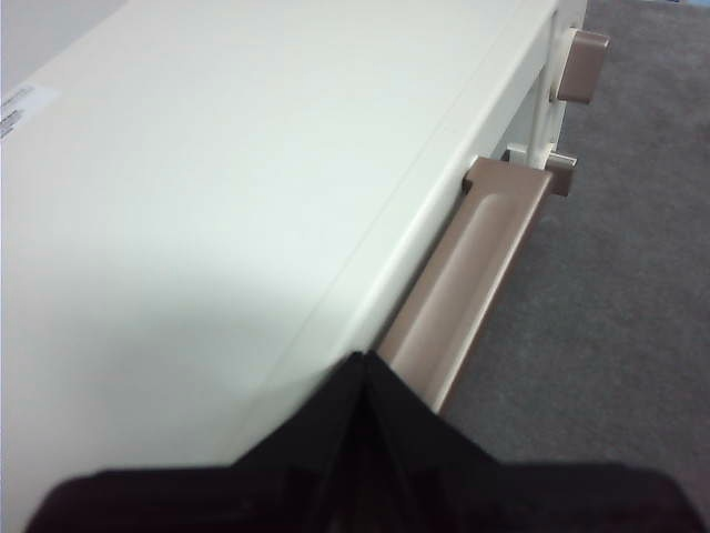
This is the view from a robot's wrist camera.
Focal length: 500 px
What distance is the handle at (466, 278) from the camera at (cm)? about 15.3 centimeters
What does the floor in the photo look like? The floor is dark grey and looks like carpet.
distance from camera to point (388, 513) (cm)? about 9.4 centimeters
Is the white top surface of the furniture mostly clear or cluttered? The white surface is mostly clear, with only a label at its left side.
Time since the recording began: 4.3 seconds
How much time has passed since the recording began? 4.3 seconds
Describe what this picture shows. A dark gripper is close to a white piece of furniture with brownish metallic handle-like parts along its side, above a grey floor.
